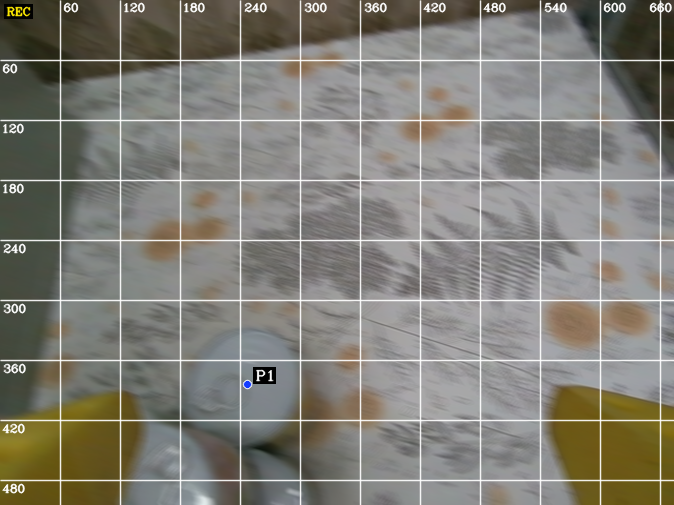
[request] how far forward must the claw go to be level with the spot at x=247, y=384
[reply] 13.4 centimetres
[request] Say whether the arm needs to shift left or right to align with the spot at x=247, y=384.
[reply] Left
